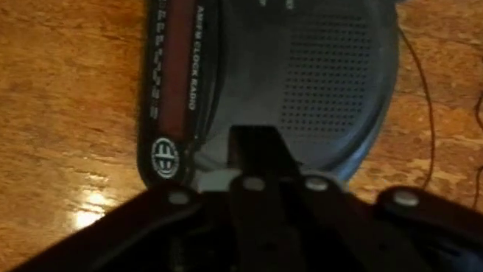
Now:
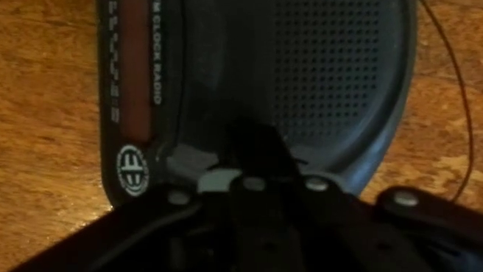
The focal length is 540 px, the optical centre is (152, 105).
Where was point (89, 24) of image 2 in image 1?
[137, 39]
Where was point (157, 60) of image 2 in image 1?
[195, 76]
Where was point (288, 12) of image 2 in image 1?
[302, 48]
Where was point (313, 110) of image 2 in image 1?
[316, 124]
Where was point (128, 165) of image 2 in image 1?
[161, 153]
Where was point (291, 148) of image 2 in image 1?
[292, 151]
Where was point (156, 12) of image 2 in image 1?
[197, 38]
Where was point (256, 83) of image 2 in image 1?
[274, 101]
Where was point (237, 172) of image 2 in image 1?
on the gripper
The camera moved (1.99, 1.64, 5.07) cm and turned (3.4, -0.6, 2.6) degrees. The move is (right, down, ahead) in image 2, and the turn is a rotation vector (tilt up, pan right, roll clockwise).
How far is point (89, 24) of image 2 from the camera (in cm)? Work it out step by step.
Same point in image 1: (137, 39)
Lens distortion: small
Corrected for the turn = (137, 39) rotated by (-3.4, 0.6, -2.6) degrees = (140, 72)
Shift in x = 140 − 89 = 51 px
Pixels from centre = 140 − 152 = -12 px
Depth = (focal length × move right − pixels from centre × move ahead) ÷ shift = (540 × 1.99 − (-12) × 5.07) ÷ 51 = (1074.6 − (-60.84)) ÷ 51 = 1135.44 ÷ 51 = 22.3 cm
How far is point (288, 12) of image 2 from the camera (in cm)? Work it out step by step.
Same point in image 1: (302, 48)
Lens distortion: small
Corrected for the turn = (302, 48) rotated by (-3.4, 0.6, -2.6) degrees = (305, 73)
Shift in y = 73 − 12 = 61 px
Pixels from centre = 73 − 105 = -32 px
Depth = (focal length × move down − pixels from centre × move ahead) ÷ shift = (540 × 1.64 − (-32) × 5.07) ÷ 61 = (885.6 − (-162.24)) ÷ 61 = 1047.84 ÷ 61 = 17.2 cm
